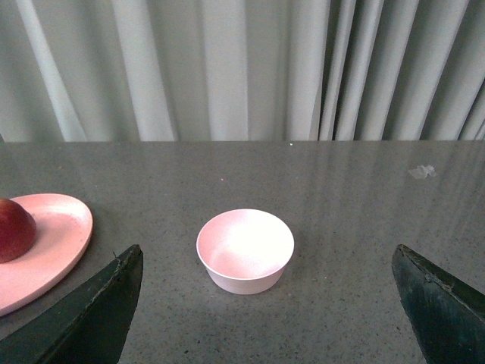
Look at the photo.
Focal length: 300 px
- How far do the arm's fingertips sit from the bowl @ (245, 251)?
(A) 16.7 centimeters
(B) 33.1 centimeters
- (B)
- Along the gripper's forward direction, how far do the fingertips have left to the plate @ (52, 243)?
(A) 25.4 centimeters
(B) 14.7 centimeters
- (A)
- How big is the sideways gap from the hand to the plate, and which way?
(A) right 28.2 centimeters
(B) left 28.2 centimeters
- (B)
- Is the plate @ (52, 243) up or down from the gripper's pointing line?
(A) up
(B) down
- (B)
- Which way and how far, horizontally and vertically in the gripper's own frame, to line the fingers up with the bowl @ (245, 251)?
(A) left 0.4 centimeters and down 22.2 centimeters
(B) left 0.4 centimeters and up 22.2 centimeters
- (A)
